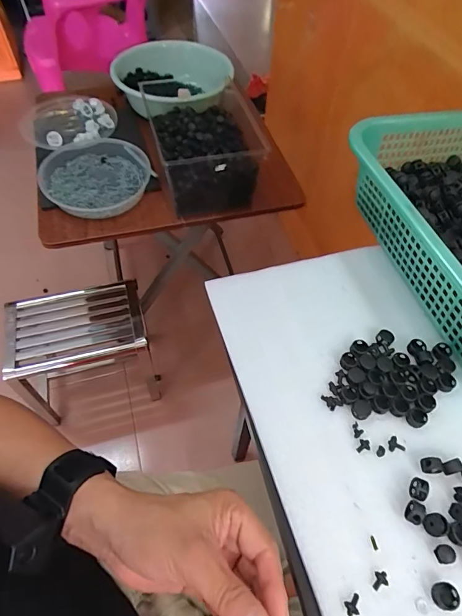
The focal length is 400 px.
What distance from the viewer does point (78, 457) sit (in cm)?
32.6

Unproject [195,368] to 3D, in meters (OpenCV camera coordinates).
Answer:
(-0.111, 0.188, 1.251)

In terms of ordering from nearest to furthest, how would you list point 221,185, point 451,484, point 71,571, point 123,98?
point 71,571, point 451,484, point 221,185, point 123,98

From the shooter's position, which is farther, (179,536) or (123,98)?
(123,98)

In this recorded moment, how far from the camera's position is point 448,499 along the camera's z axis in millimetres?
340

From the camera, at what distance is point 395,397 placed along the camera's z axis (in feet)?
1.26

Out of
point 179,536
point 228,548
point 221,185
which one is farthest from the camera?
point 221,185

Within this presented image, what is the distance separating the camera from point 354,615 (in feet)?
0.95

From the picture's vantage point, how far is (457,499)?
1.108ft

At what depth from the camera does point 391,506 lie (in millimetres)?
337

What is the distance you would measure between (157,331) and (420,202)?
3.303ft

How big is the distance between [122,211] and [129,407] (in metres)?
0.60

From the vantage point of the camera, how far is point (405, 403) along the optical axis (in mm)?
383

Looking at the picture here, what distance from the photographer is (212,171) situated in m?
0.78

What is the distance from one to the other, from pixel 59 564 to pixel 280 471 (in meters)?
0.19

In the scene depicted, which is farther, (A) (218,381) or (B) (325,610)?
(A) (218,381)

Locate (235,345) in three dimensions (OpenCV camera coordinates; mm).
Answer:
(4, 40, 425)

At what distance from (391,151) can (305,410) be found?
1.252ft

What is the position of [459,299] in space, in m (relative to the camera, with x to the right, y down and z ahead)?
(0.219, -0.009, 0.385)

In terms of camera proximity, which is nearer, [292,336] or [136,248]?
[292,336]

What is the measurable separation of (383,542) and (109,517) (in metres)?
0.21

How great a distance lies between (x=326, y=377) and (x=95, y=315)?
0.73 m

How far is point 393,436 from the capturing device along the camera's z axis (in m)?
0.37
